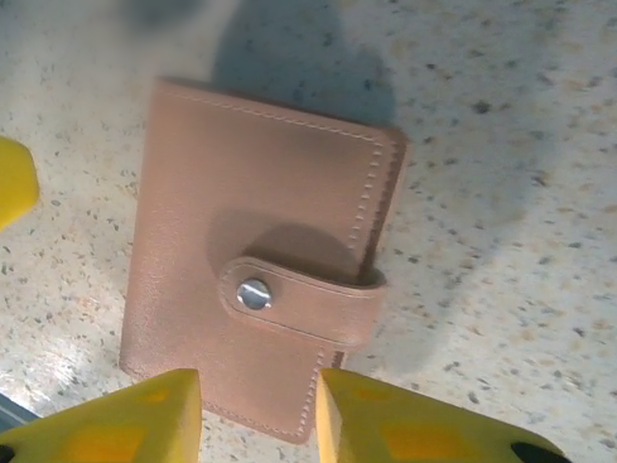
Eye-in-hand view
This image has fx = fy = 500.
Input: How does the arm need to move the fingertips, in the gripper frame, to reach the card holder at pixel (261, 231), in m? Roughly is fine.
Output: right 0.00 m / up 0.01 m / forward 0.05 m
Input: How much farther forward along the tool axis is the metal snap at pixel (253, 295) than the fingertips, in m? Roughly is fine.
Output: 0.05 m
